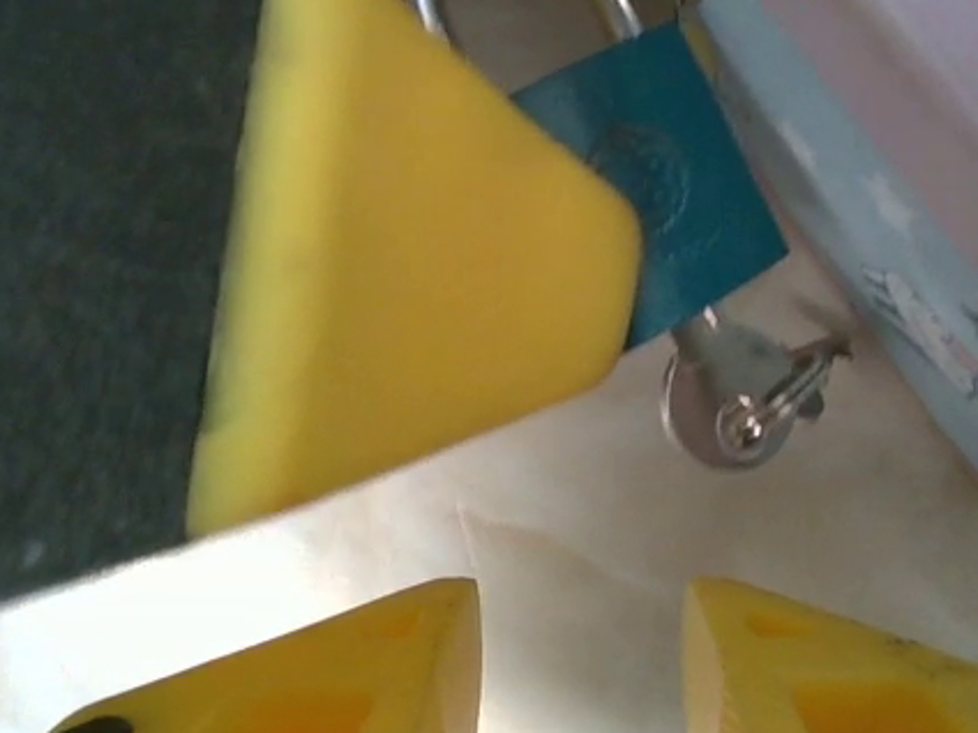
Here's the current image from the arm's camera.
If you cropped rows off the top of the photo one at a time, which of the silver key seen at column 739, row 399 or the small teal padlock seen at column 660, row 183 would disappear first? the small teal padlock
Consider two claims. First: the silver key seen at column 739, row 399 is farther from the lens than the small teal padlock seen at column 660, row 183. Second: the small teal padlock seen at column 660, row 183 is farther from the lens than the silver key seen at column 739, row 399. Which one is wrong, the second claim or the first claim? the second claim
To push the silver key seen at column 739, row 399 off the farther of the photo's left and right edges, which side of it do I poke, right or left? right
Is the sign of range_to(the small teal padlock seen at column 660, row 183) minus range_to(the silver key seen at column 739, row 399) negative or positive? negative
